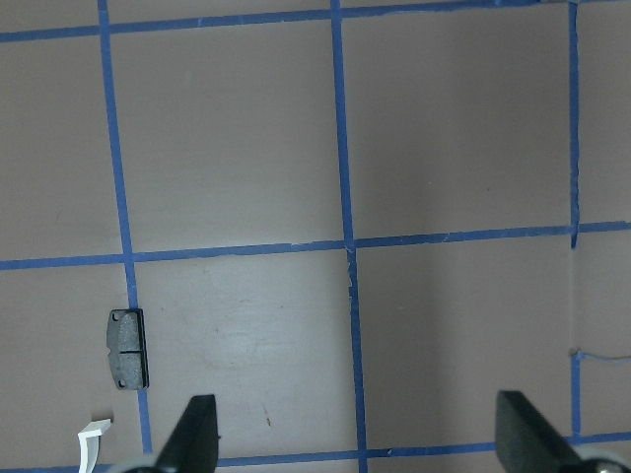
What is the true 3D distance from the spot at (x=173, y=272) to the spot at (x=356, y=189)? Tell me briefly.
Answer:
Looks like 8.5 inches.
distance from camera to the spot at (x=486, y=120)? Tell me briefly.
Answer:
It's about 18.9 inches away.
Find the depth of the spot at (x=385, y=309). Tell me briefly.
Answer:
The spot at (x=385, y=309) sits about 19.6 inches away.
Depth to the spot at (x=173, y=272), please. Tell me briefly.
Answer:
The spot at (x=173, y=272) sits about 19.5 inches away.
How far does the spot at (x=356, y=189) lie from the point of view of this shot? Tell me briefly.
Answer:
Roughly 19.1 inches.
The spot at (x=424, y=310) — depth? Tell me briefly.
Answer:
That's 19.6 inches.
Is it more than 30 inches from the camera to the spot at (x=328, y=137)?
Answer:
No
From the spot at (x=385, y=309), how far is the spot at (x=328, y=137)? Tell me briefly.
Answer:
Roughly 7.7 inches.
